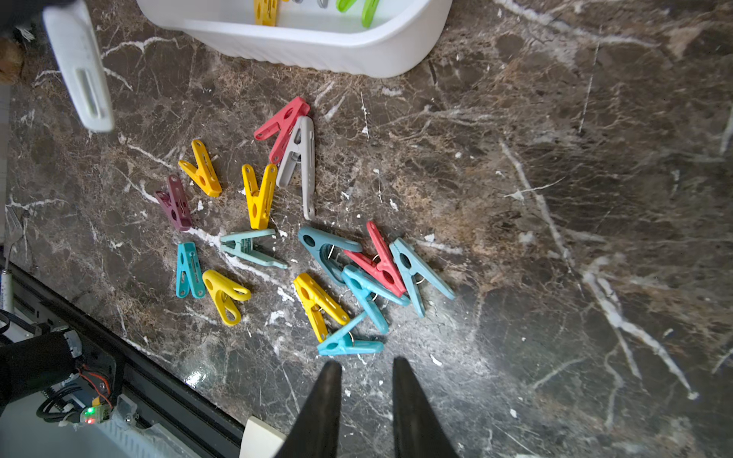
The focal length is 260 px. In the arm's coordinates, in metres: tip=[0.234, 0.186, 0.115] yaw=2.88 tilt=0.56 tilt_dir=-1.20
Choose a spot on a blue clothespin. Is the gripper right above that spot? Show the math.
Blue clothespin: at (410, 264)
Spot straight below the gripper: (413, 301)
Error right in the image ≈ -0.003 m
Error up in the image ≈ 0.024 m
Image right, in the arm's axes = (cos(yaw), sin(yaw)) = (cos(2.88), sin(2.88)) = (-0.966, 0.259)
Image up, in the arm's axes = (-sin(yaw), cos(yaw)) = (-0.259, -0.966)
Move = error right × image right + error up × image up = -0.003 × (-0.966, 0.259) + 0.024 × (-0.259, -0.966) = (-0.003, -0.024) m
Target = tip + move = (0.234, 0.186) + (-0.003, -0.024) = (0.231, 0.162) m
Distance to move = √((-0.003)² + (-0.024)²) = 0.024 m
Lined up (within 0.02 m)? 0.024 ≥ 0.02, so no
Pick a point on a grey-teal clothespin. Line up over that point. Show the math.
Grey-teal clothespin: at (362, 283)
Spot straight below the gripper: (413, 301)
Error right in the image ≈ -0.039 m
Error up in the image ≈ 0.009 m
Image right, in the arm's axes = (cos(yaw), sin(yaw)) = (cos(2.88), sin(2.88)) = (-0.966, 0.259)
Image up, in the arm's axes = (-sin(yaw), cos(yaw)) = (-0.259, -0.966)
Move = error right × image right + error up × image up = -0.039 × (-0.966, 0.259) + 0.009 × (-0.259, -0.966) = (0.035, -0.019) m
Target = tip + move = (0.234, 0.186) + (0.035, -0.019) = (0.269, 0.167) m
Distance to move = √(0.035² + (-0.019)²) = 0.040 m
Lined up before the move (within 0.02 m)? 0.040 ≥ 0.02, so no
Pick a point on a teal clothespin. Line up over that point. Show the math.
Teal clothespin: at (189, 282)
Spot straight below the gripper: (413, 301)
Error right in the image ≈ -0.228 m
Error up in the image ≈ -0.006 m (as if seen from straight overhead; perspective puts the point's pixel above the landing spot)
Image right, in the arm's axes = (cos(yaw), sin(yaw)) = (cos(2.88), sin(2.88)) = (-0.966, 0.259)
Image up, in the arm's axes = (-sin(yaw), cos(yaw)) = (-0.259, -0.966)
Move = error right × image right + error up × image up = -0.228 × (-0.966, 0.259) + (-0.006) × (-0.259, -0.966) = (0.222, -0.053) m
Target = tip + move = (0.234, 0.186) + (0.222, -0.053) = (0.456, 0.133) m
Distance to move = √(0.222² + (-0.053)²) = 0.228 m
Lined up before the move (within 0.02 m)? 0.228 ≥ 0.02, so no
